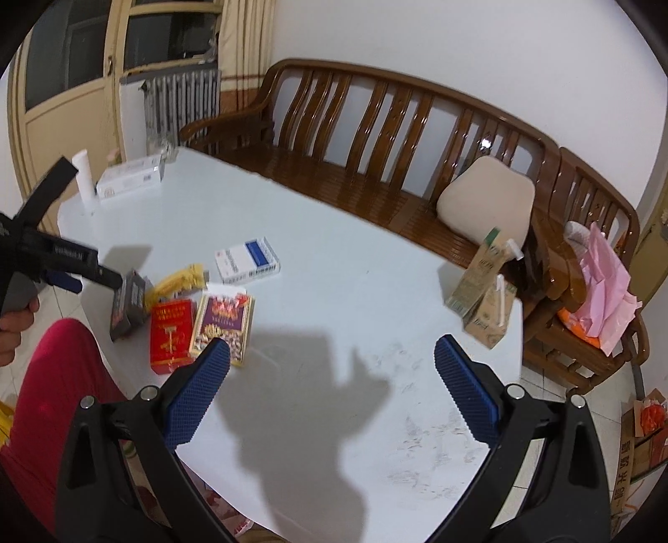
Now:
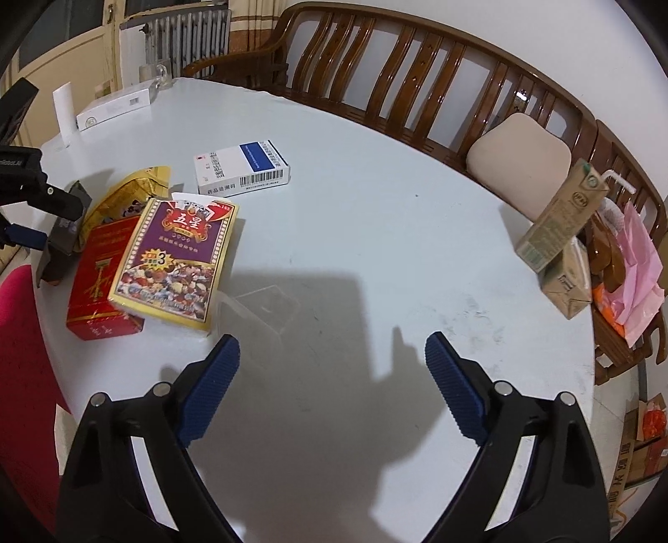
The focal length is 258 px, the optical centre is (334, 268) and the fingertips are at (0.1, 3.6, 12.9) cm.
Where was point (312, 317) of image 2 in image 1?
[297, 357]
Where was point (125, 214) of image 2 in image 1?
[175, 296]
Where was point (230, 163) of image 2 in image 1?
[241, 260]
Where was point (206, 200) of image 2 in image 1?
[232, 292]
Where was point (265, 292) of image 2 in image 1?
[271, 346]
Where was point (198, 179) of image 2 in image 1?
[221, 273]
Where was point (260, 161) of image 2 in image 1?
[260, 258]
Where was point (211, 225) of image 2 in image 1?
[238, 309]
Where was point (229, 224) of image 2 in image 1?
[249, 308]
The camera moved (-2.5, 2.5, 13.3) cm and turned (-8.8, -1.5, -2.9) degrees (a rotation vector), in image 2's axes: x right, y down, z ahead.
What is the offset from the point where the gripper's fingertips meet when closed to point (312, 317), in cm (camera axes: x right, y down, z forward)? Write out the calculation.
In image 1: (297, 357)
Lens distortion: too large to triangulate
Depth ≈ 15.6 cm
Right of the camera = (x - centre x) × depth / focal length = (312 - 334) × 15.6 / 258 = -1.3 cm
Down from the camera = (y - centre y) × depth / focal length = (317 - 268) × 15.6 / 258 = 3.0 cm
Offset = (right, down, depth) - fingertips = (-1.3, 3.0, 15.6) - (0.1, 3.6, 12.9) = (-1.4, -0.6, 2.7) cm
Would the fingertips close on that exact spot? no
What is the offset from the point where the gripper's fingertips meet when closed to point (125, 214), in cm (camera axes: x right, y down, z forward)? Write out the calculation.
In image 1: (175, 296)
Lens distortion: too large to triangulate
Depth ≈ 15.5 cm
Right of the camera ≈ -17.1 cm
Down from the camera ≈ -4.4 cm
Offset = (right, down, depth) - fingertips = (-17.1, -4.4, 15.5) - (0.1, 3.6, 12.9) = (-17.2, -8.0, 2.6) cm
Would the fingertips close on that exact spot? no
